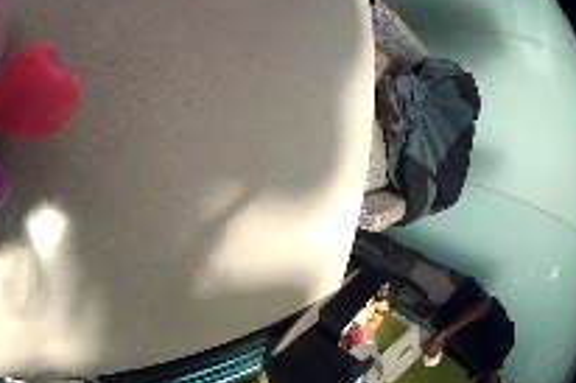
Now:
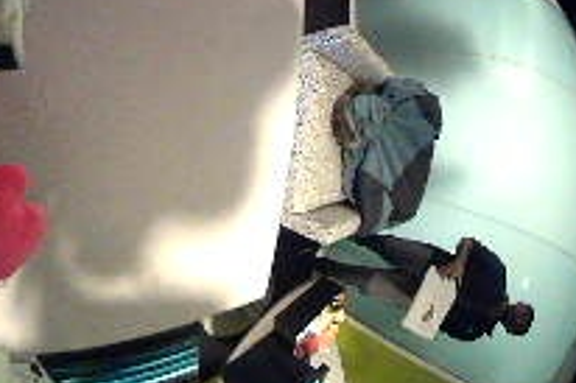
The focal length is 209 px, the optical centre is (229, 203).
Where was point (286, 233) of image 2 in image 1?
hidden
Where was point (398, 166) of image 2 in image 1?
[441, 149]
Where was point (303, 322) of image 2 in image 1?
[348, 314]
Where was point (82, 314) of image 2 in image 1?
[156, 327]
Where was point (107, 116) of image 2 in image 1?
[196, 75]
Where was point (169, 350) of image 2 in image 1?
[235, 353]
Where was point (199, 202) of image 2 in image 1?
[295, 185]
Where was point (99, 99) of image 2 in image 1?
[185, 54]
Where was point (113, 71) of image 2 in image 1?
[199, 23]
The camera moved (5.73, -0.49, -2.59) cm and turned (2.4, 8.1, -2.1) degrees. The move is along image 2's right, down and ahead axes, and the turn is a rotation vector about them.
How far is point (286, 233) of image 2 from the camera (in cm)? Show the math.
Same point in image 1: hidden, so can't triangulate
Depth by eye ≈ 156.2 cm
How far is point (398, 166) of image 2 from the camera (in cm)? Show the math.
Same point in image 1: (441, 149)
Lens distortion: too large to triangulate
Depth by eye ≈ 85.0 cm
